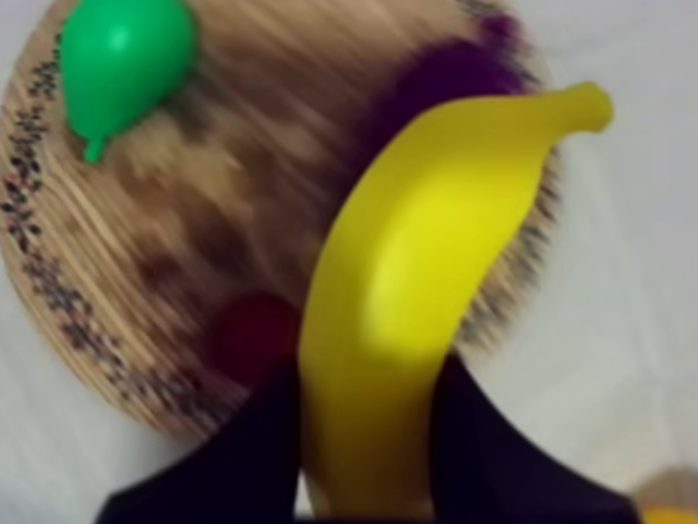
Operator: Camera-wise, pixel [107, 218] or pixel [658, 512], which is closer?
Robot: pixel [107, 218]
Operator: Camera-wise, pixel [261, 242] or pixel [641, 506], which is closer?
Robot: pixel [261, 242]
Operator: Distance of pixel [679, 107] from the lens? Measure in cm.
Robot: 32.5 centimeters
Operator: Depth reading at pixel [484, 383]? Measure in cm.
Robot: 32.0 centimeters
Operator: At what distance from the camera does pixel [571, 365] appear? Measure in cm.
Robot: 32.8 centimeters
